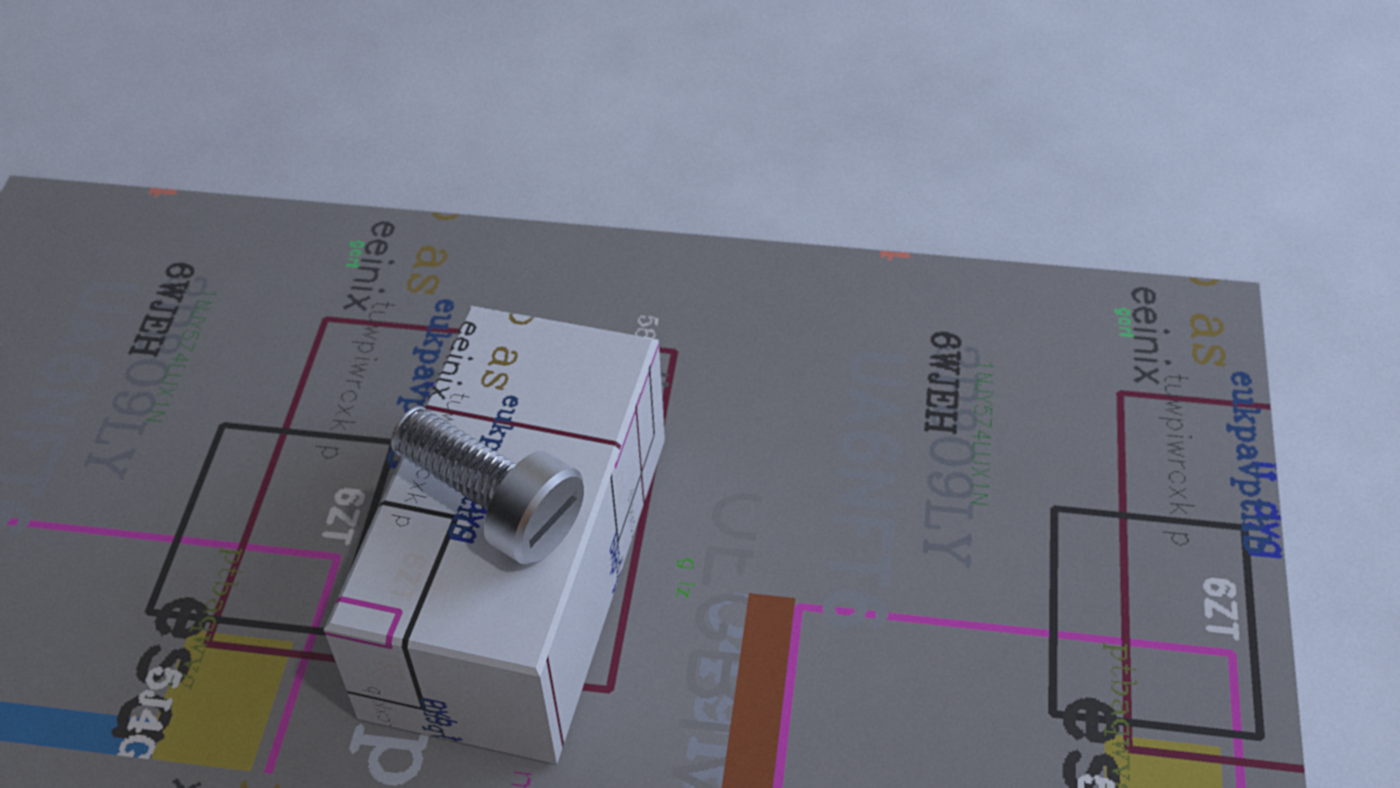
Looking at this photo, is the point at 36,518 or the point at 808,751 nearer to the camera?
the point at 808,751

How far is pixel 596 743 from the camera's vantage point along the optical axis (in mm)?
251

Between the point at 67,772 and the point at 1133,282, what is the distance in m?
0.198

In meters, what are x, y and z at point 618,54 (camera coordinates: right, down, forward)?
(-0.019, -0.080, 0.397)

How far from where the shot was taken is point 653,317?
0.304m

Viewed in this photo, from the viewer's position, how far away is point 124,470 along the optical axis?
28.5 centimetres

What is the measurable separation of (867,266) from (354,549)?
107 mm

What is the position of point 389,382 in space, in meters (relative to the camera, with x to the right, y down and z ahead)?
(-0.055, -0.002, 0.296)

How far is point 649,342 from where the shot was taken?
26.3cm

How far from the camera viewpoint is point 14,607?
0.268 m

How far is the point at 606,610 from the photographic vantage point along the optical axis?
0.263 m

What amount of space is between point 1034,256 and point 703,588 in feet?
0.415

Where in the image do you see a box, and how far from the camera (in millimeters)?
(466, 601), 234 millimeters

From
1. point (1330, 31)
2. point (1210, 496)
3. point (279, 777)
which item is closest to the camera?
point (279, 777)

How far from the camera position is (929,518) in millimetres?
275

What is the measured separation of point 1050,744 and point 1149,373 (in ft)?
0.248

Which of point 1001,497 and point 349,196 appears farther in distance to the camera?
point 349,196

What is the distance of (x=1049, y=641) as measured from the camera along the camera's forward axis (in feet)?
0.855
